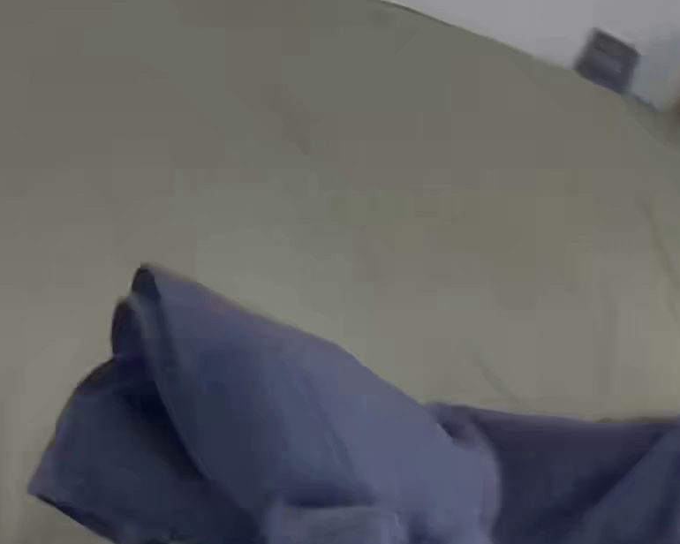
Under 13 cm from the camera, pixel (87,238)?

no

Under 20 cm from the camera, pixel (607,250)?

no

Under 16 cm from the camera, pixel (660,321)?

no

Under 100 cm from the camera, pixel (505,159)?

yes

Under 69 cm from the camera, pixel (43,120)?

yes

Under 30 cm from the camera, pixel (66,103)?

no

